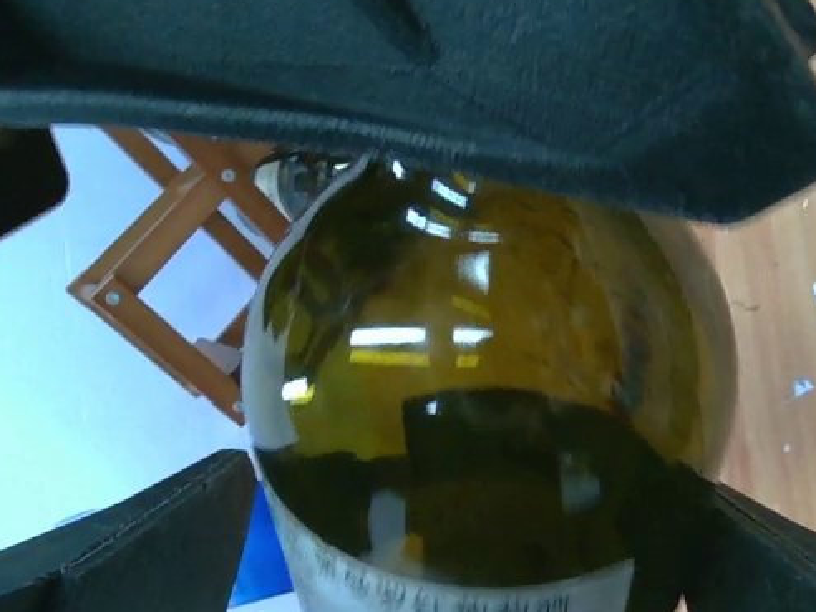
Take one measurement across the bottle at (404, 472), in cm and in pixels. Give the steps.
Physical span ≈ 6.1 cm
Edges: (253, 442), (682, 528)
Span in pixels = √((682 - 253)² + (528 - 442)²) = 438 px
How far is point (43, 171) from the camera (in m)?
0.160
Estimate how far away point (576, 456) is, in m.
0.085
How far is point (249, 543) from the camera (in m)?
0.457
